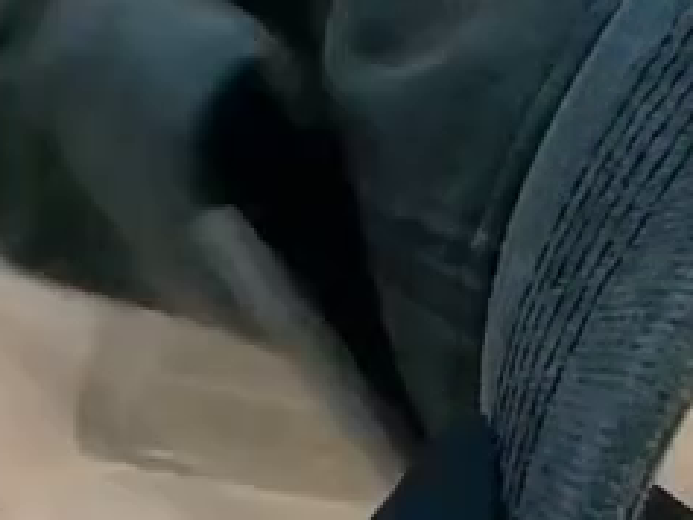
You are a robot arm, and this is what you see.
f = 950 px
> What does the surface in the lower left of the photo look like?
It is a pale beige surface that looks smooth and slightly blurry.
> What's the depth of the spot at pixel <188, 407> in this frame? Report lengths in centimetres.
28.7 centimetres
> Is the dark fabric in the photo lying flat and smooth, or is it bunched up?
The fabric is bunched up, with folds and a dark gap in it.
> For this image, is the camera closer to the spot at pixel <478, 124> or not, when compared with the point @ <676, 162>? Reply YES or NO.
NO
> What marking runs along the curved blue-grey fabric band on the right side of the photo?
Parallel rows of stitching
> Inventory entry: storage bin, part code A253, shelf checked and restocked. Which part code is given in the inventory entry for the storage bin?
The part code given for the storage bin is A253.
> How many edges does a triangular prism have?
Nine edges
